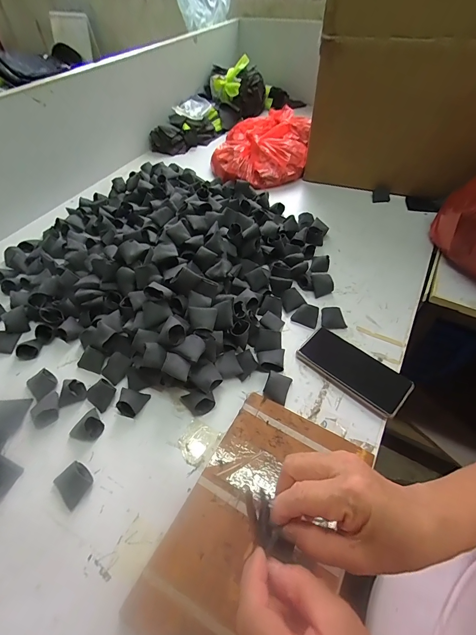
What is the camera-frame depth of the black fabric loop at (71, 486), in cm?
38.7
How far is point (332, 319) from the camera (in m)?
0.533
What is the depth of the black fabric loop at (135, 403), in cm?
45.0
